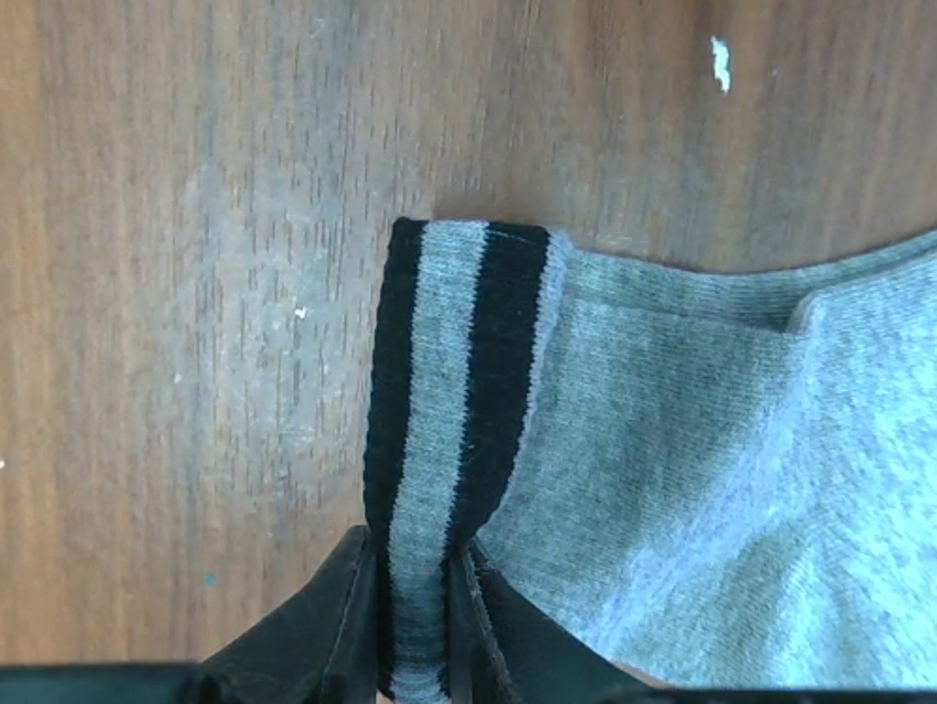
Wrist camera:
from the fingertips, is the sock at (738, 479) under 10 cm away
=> yes
